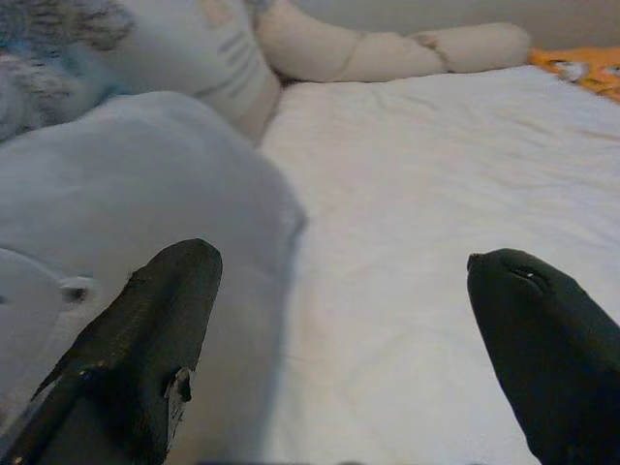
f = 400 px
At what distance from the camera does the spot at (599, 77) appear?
The spot at (599, 77) sits about 92 centimetres away.
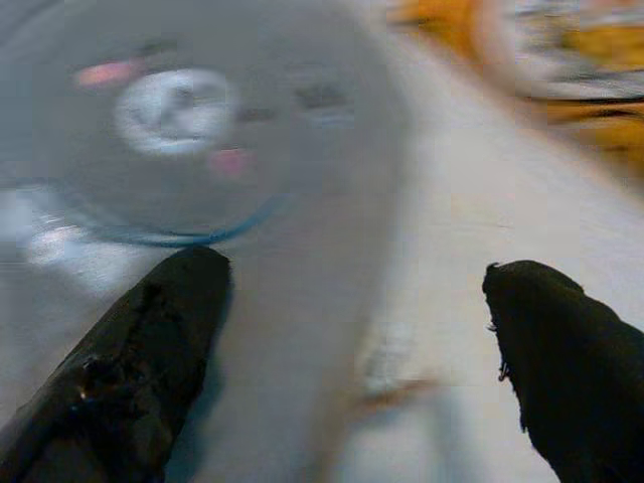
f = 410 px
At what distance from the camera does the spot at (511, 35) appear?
The spot at (511, 35) sits about 37 centimetres away.
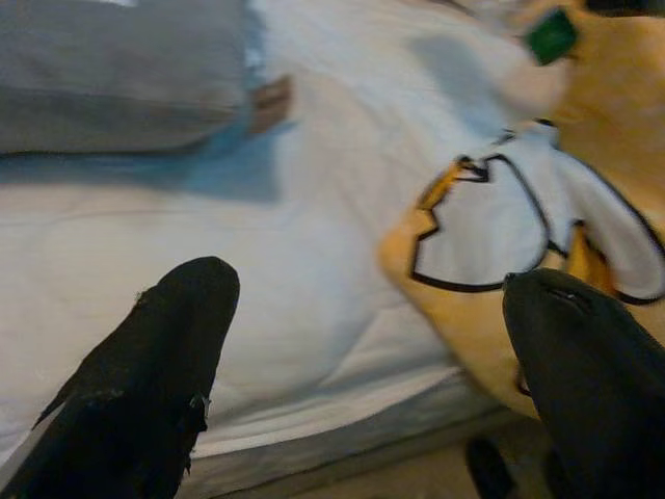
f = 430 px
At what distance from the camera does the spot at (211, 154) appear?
The spot at (211, 154) sits about 35 centimetres away.
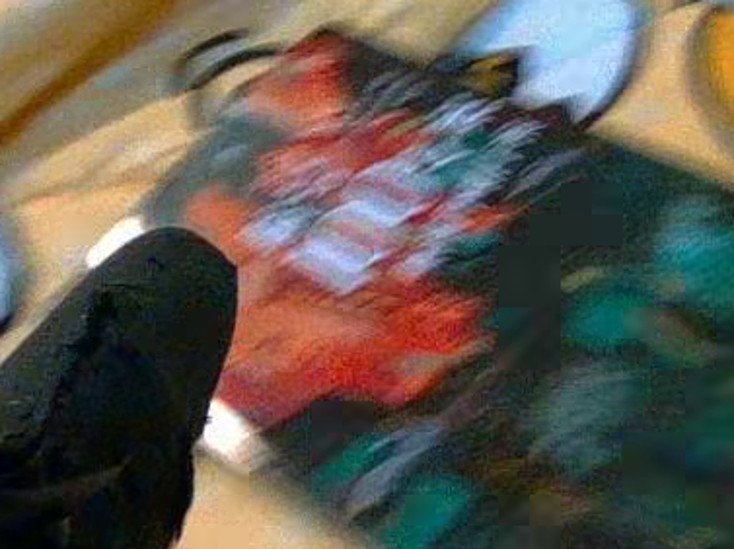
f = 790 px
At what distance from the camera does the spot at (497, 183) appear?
The spot at (497, 183) sits about 23 centimetres away.
